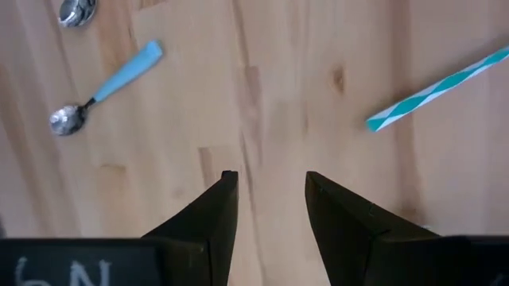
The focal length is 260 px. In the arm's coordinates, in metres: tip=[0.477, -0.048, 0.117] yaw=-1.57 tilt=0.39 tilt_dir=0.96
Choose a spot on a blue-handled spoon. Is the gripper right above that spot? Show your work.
Blue-handled spoon: pixel (67, 119)
Where the gripper would land: (309, 146)
Gap right in the image ≈ -0.243 m
Gap up in the image ≈ 0.018 m
Image right, in the arm's axes = (cos(yaw), sin(yaw)) = (cos(-1.57), sin(-1.57)) = (0.001, -1.000)
Image up, in the arm's axes = (-sin(yaw), cos(yaw)) = (1.000, 0.001)
Move = gap right * image right + gap up * image up = -0.243 * (0.001, -1.000) + 0.018 * (1.000, 0.001) = (0.018, 0.243) m
Goal = tip + move = (0.477, -0.048) + (0.018, 0.243) = (0.495, 0.195) m
Length of the move = sqrt(0.018^2 + 0.243^2) = 0.244 m
Lined up (within 0.02 m)? 0.244 >= 0.02, so no
